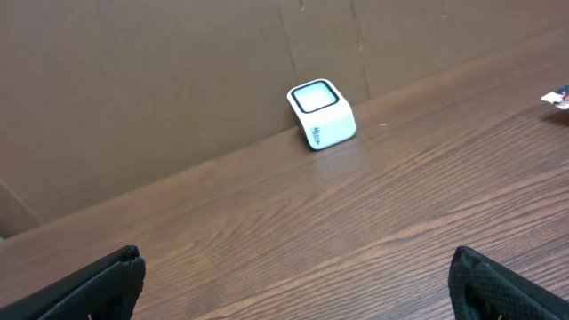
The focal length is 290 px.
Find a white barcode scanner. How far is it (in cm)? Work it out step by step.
Location: (321, 107)
Edges: (297, 122), (347, 103)
Apparent span = sqrt((347 - 297)^2 + (122 - 103)^2) = 53 px
Actual span ≈ 9.3 cm
Depth = focal length * actual span / apparent span = 290 * 9.3 / 53 = 50.9 cm
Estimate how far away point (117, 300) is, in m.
0.085
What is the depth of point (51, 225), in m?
0.579
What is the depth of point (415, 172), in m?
0.385
